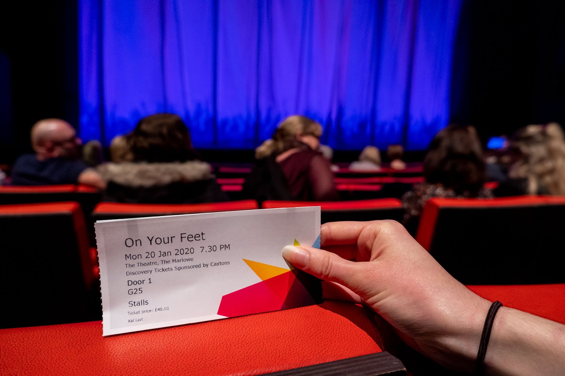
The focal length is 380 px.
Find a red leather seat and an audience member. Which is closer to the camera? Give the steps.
Red leather seat: at (165, 208), depth ≈ 101.9 cm
Audience member: at (161, 166), depth ≈ 146.4 cm
Compare the depths: 101.9 < 146.4
Answer: red leather seat
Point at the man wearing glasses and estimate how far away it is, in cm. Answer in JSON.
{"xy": [53, 158], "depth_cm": 207.2}
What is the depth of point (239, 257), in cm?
51.5
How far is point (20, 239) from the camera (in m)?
0.987
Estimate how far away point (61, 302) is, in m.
1.112
